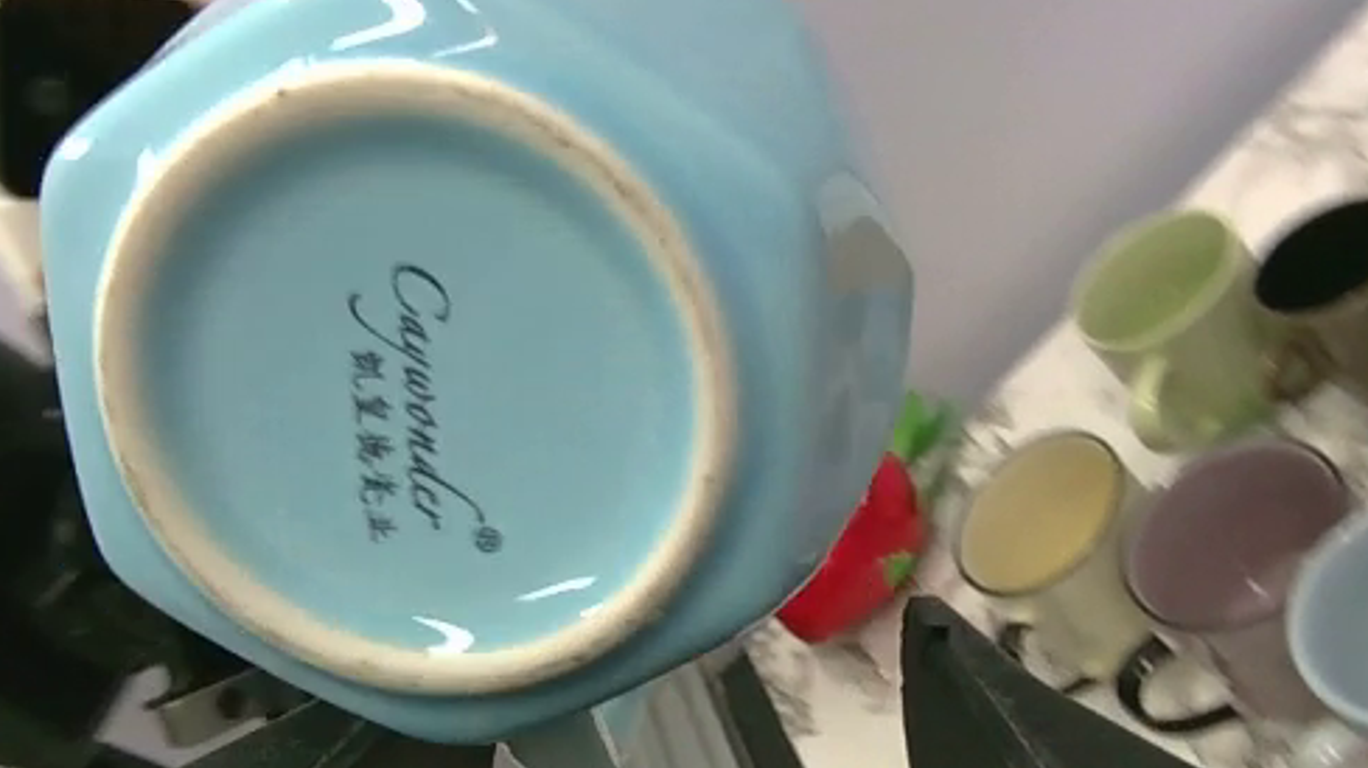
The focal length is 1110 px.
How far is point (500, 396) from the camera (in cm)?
8.2
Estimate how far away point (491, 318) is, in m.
0.080
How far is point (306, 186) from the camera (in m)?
0.076
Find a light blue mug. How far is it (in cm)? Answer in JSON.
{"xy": [477, 278], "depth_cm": 7.8}
